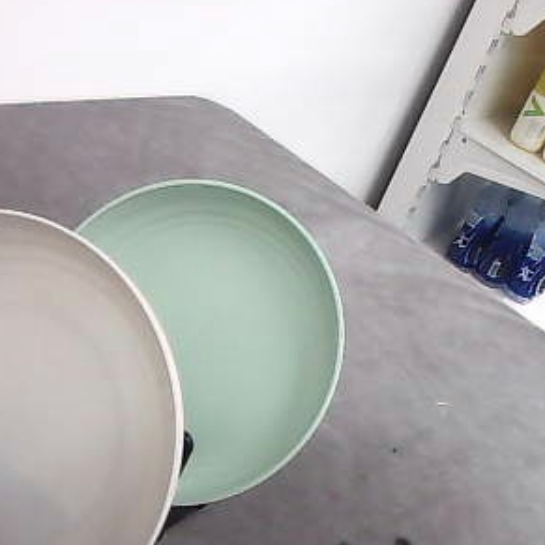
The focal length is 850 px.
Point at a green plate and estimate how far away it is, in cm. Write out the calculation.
Location: (238, 281)
Edge pixels: (180, 180), (282, 466)
Apparent span = sqrt((282 - 180)^2 + (466 - 180)^2) = 304 px
Real span ≈ 19.1 cm
Distance = focal length * real span / apparent span = 850 * 19.1 / 304 = 53.4 cm
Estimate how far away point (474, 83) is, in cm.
162.2
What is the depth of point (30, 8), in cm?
82.2
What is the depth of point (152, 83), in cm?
103.2
